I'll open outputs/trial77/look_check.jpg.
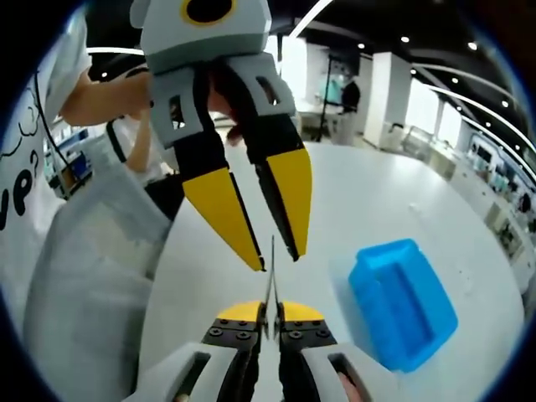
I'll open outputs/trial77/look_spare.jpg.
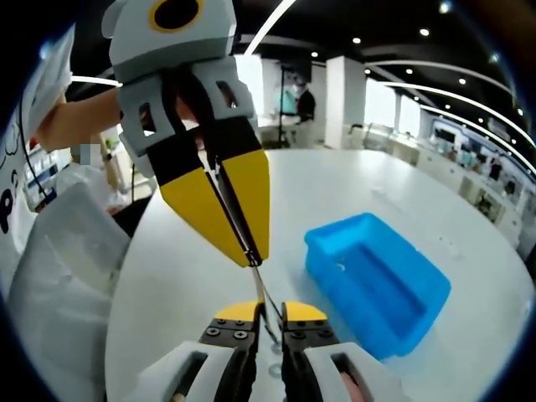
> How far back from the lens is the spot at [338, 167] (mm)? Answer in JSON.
{"result_mm": 586}
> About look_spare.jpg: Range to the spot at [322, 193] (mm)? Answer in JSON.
{"result_mm": 416}
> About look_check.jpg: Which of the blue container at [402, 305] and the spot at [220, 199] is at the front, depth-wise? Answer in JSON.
{"result": "spot at [220, 199]"}
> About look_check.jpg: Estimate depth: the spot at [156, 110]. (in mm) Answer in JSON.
{"result_mm": 65}
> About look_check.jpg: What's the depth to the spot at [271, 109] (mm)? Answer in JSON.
{"result_mm": 86}
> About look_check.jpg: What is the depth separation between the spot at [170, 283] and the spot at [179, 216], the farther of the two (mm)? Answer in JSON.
{"result_mm": 112}
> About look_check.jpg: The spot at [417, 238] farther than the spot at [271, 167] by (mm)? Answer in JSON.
{"result_mm": 205}
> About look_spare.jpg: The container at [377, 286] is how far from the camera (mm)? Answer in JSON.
{"result_mm": 193}
